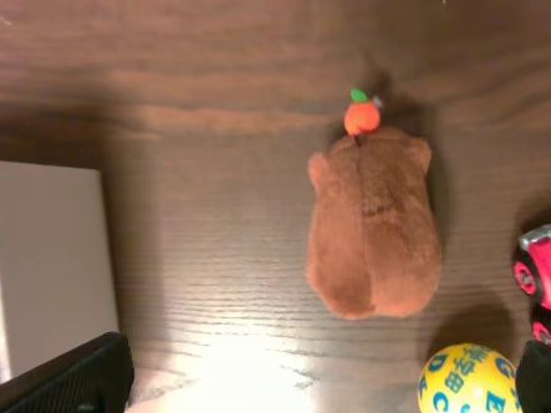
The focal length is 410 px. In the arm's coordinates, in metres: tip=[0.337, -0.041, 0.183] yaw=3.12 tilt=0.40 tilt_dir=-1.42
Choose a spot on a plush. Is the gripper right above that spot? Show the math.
Plush: at (373, 268)
Spot straight below the gripper: (336, 278)
Offset right in the image ≈ 0.021 m
Offset up in the image ≈ 0.006 m
Image right, in the arm's axes = (cos(yaw), sin(yaw)) = (cos(3.12), sin(3.12)) = (-1.000, 0.022)
Image up, in the arm's axes = (-sin(yaw), cos(yaw)) = (-0.022, -1.000)
Move = offset right * image right + offset up * image up = 0.021 * (-1.000, 0.022) + 0.006 * (-0.022, -1.000) = (-0.021, -0.006) m
Target = tip + move = (0.337, -0.041) + (-0.021, -0.006) = (0.316, -0.047) m
Length of the move = sqrt((-0.021)^2 + (-0.006)^2) = 0.022 m
Lined up (within 0.02 m)? 0.022 >= 0.02, so no
